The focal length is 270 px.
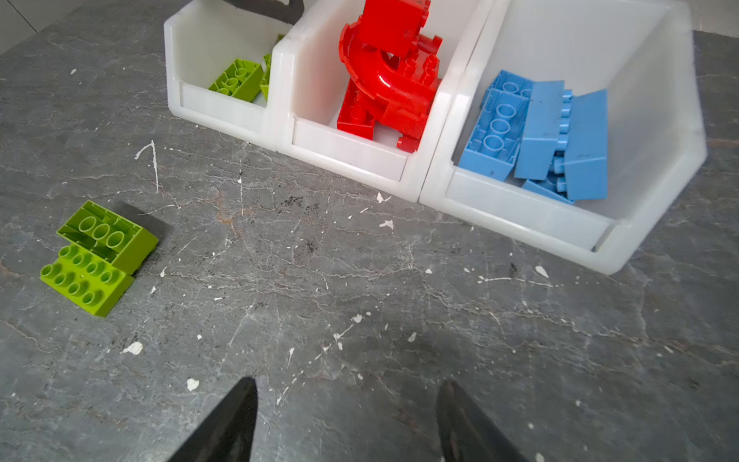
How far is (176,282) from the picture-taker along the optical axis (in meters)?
0.20

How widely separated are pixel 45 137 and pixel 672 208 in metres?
0.59

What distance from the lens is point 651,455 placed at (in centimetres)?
15.6

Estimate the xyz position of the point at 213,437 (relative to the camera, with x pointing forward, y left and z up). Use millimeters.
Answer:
(63, 38, -47)

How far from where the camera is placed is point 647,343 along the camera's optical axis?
0.18m

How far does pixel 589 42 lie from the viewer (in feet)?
0.76

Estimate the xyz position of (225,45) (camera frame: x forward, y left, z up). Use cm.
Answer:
(26.8, 14.6, 17.6)

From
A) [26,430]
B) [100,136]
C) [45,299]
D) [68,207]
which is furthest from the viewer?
[100,136]

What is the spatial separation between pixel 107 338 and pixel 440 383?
0.23 metres

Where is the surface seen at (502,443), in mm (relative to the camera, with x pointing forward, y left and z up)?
(67, -31, -47)

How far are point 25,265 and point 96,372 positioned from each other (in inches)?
4.86

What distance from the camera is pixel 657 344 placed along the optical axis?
18.1 centimetres

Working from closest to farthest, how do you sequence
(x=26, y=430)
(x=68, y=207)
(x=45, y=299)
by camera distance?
1. (x=26, y=430)
2. (x=45, y=299)
3. (x=68, y=207)

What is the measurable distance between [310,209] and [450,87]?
130mm

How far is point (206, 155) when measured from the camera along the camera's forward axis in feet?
0.84

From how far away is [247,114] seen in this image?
0.717ft

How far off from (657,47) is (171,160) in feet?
1.29

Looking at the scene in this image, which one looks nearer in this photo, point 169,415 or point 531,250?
point 169,415

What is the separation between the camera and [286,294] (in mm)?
193

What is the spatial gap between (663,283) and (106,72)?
58.8cm

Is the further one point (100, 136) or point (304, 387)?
point (100, 136)

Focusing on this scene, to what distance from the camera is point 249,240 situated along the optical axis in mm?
212

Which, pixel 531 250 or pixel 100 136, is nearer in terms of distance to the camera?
pixel 531 250
